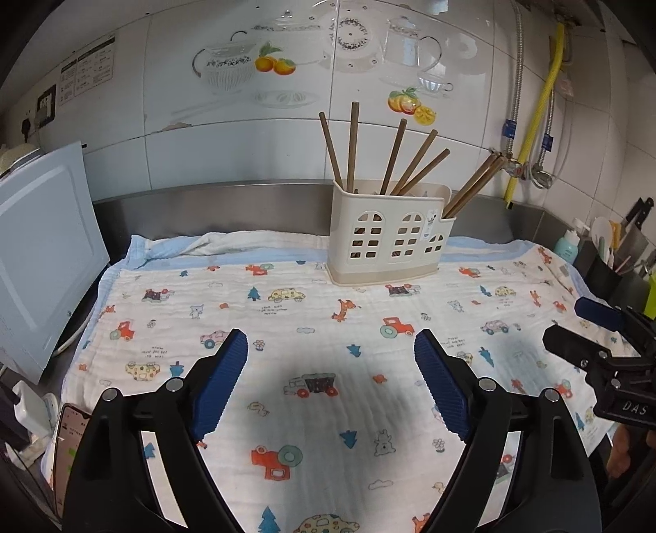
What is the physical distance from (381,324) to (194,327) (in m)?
0.239

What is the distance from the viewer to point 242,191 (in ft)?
1.289

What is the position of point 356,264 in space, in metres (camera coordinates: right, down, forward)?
(0.036, -0.002, 0.356)

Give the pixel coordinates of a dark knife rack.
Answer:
[615,263]

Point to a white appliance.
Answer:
[41, 254]

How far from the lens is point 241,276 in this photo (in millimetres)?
370

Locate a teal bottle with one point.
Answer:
(568, 246)

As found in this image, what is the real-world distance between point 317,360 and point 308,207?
0.864 feet

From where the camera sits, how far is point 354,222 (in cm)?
31.5

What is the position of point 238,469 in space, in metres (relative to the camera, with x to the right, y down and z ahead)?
(-0.079, 0.175, 0.153)

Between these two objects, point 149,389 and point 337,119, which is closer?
point 149,389

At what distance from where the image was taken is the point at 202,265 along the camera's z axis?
0.380 m

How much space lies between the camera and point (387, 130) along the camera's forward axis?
1.298 ft

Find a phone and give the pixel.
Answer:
[67,443]

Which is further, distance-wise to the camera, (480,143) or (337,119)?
(480,143)

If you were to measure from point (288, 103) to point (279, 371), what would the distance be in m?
0.387

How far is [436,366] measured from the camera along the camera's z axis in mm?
91

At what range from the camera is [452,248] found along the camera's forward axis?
49.5cm

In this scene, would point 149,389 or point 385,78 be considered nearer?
point 149,389

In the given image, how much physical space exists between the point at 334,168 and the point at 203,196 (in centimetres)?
23.2

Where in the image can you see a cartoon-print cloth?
[312, 312]

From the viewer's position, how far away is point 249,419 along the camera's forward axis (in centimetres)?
19.7

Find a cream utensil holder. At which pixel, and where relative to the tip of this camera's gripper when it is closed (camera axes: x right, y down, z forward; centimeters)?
(390, 242), offset (8.2, -6.7, 21.2)
